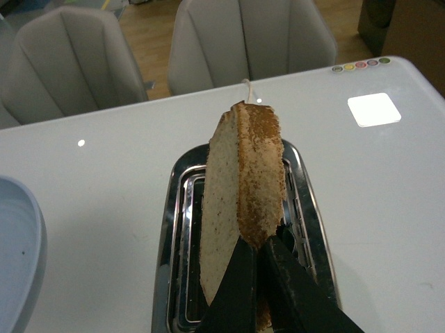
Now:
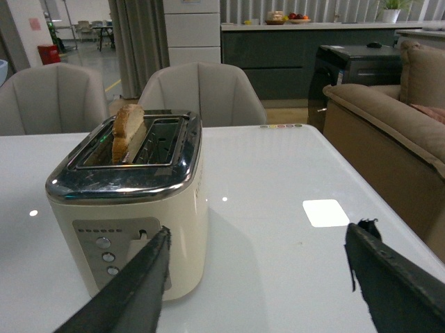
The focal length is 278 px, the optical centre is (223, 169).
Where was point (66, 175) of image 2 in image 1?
out of view
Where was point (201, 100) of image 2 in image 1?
[246, 31]
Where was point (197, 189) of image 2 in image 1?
out of view
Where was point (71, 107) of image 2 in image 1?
[93, 65]
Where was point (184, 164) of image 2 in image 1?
hidden
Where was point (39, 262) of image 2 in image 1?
[133, 315]
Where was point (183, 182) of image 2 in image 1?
out of view
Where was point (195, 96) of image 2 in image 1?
[237, 26]
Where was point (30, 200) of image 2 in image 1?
[95, 223]
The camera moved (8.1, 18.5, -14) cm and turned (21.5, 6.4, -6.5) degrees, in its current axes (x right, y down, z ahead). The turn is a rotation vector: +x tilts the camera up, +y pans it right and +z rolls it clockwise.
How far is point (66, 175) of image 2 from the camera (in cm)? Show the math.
In image 1: out of view, so can't triangulate
Depth ≈ 27.0 cm
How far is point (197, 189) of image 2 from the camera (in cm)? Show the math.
In image 1: out of view, so can't triangulate
Depth ≈ 30.3 cm
